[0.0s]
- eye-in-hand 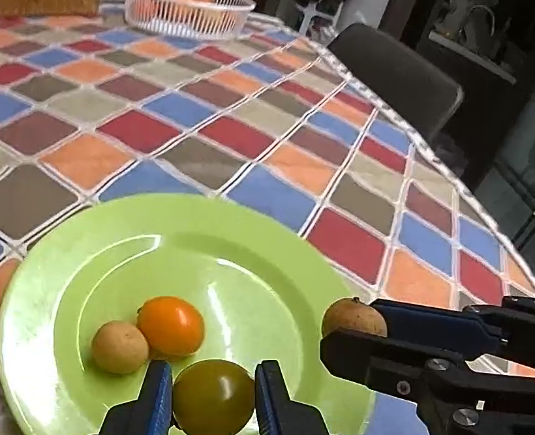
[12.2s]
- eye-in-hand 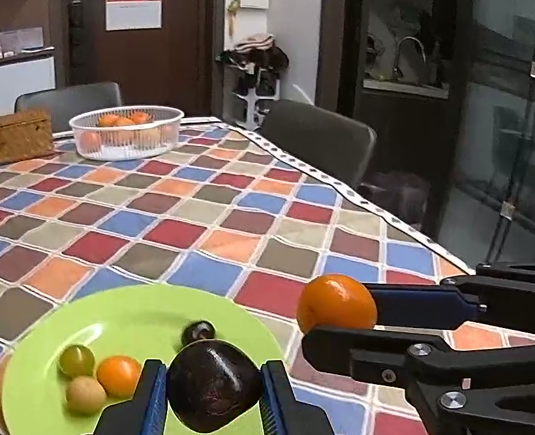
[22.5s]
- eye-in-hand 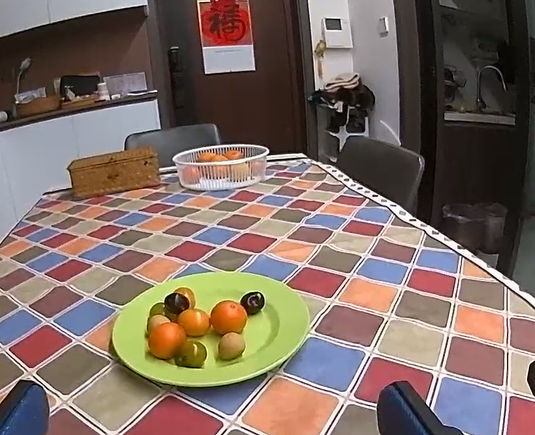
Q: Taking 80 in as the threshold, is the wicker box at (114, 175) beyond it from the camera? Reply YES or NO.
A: NO
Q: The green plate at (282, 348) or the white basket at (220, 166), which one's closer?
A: The green plate, I think.
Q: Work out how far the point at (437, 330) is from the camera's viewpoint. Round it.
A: About 17 in.
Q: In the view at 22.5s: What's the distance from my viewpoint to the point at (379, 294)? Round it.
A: 20 in.
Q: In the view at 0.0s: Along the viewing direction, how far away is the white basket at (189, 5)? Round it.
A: Approximately 25 in.
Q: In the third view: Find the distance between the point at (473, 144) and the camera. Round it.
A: It's roughly 88 in from the lens.
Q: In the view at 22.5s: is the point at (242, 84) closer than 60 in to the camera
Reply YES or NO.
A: NO
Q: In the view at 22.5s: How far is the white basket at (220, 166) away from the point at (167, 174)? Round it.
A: Straight line: 13 in.
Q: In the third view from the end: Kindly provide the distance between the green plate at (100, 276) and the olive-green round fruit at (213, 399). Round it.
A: About 6 in.
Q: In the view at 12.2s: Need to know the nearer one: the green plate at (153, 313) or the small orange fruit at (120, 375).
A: It looks like the small orange fruit is nearer.
